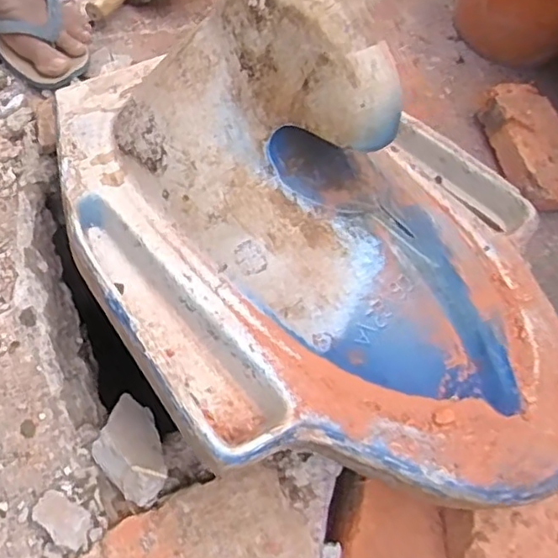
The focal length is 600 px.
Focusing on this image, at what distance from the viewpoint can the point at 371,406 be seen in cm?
46.3

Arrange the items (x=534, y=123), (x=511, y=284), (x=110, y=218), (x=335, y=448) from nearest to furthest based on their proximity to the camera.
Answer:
(x=335, y=448) < (x=110, y=218) < (x=511, y=284) < (x=534, y=123)

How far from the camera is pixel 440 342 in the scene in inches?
18.60

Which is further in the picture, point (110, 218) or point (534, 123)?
point (534, 123)

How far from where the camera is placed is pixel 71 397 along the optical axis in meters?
0.546

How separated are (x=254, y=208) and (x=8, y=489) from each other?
30.0cm

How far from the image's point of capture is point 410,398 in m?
0.471

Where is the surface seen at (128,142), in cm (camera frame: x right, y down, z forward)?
(-13.3, -12.0, 50.6)

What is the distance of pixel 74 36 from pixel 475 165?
1.634 ft

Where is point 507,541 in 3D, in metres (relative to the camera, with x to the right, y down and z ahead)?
(0.155, 0.178, 0.514)

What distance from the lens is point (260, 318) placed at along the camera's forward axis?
0.475 m

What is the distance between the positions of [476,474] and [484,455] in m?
0.018

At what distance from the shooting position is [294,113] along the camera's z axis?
1.441 feet

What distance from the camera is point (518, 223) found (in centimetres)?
61.9

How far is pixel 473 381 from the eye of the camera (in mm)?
481

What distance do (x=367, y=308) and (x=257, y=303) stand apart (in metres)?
0.080

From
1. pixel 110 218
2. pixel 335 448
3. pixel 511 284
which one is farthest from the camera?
pixel 511 284

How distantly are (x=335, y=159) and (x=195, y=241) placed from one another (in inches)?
5.26

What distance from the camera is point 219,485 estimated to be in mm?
511

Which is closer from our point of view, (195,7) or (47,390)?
(47,390)

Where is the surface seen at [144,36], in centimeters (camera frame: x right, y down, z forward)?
(-18.4, -33.4, 76.5)

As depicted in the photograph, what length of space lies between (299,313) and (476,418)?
0.457 feet

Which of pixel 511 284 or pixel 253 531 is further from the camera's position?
pixel 511 284
